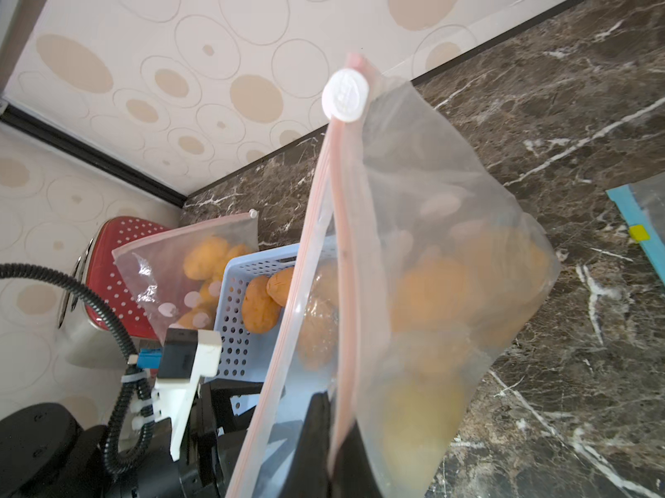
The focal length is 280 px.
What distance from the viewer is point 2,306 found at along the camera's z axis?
523 mm

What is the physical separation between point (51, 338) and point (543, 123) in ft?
3.032

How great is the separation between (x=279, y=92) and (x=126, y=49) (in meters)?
0.261

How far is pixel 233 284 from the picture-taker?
1.487ft

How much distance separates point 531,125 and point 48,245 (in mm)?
902

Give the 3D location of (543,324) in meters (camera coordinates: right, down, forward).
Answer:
(0.212, 0.070, 0.282)

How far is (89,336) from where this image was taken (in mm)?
454

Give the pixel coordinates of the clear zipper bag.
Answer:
(429, 241)

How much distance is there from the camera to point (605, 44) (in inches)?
13.01

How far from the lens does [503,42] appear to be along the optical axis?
0.406 meters

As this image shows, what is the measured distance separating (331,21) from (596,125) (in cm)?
37.9

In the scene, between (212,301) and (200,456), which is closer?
(200,456)

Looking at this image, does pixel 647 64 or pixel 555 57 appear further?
pixel 555 57

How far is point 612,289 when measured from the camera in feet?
0.861

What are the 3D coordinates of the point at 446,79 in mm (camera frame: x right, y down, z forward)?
(179, -248, 438)

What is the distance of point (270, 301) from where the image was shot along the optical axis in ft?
1.433

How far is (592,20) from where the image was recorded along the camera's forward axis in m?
0.348
